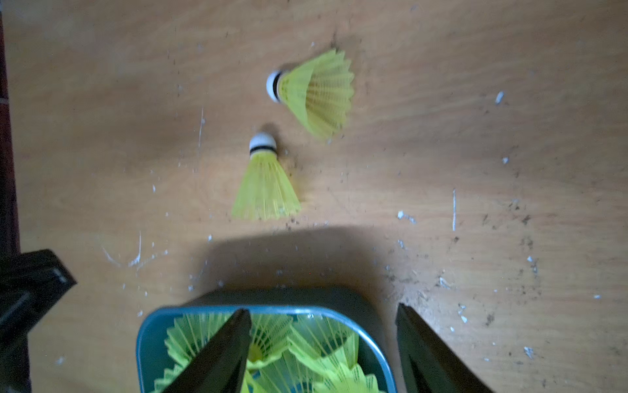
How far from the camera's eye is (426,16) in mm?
182

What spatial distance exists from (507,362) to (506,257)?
0.254ft

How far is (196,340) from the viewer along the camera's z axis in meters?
0.215

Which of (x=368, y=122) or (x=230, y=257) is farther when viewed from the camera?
(x=230, y=257)

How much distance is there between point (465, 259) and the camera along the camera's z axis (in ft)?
0.586

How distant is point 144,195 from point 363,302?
308 mm

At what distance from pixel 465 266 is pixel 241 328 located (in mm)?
176

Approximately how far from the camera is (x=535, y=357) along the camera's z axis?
0.166 m

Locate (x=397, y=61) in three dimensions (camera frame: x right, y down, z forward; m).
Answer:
(0.071, -0.108, 0.190)

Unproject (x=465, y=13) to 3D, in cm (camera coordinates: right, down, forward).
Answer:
(11.9, -13.4, 17.3)

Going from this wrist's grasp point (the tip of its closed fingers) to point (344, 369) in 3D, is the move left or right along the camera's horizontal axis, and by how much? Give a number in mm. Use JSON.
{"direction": "right", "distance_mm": 21}

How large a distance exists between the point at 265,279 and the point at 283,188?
101 mm

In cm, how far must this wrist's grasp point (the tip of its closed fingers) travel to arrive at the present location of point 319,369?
10.2

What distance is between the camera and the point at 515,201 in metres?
0.167

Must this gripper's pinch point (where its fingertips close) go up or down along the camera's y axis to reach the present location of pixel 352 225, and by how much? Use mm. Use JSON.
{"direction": "up", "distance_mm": 24}

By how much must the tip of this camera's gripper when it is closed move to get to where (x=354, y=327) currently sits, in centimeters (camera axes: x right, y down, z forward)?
(2.5, 2.9, 4.7)

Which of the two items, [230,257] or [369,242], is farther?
[230,257]

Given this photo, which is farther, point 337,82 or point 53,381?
point 53,381

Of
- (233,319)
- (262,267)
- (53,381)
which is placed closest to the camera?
(233,319)

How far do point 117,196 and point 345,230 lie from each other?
13.16 inches

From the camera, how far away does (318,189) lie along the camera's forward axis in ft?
0.714

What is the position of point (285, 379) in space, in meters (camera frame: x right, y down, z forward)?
(-0.027, 0.158, 0.201)

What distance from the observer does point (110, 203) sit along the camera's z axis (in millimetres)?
323

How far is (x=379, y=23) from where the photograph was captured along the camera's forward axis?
0.194m

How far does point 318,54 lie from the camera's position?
0.212 metres

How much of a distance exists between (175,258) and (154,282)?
2.07 inches

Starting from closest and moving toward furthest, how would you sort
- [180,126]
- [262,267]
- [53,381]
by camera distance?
[262,267] → [180,126] → [53,381]
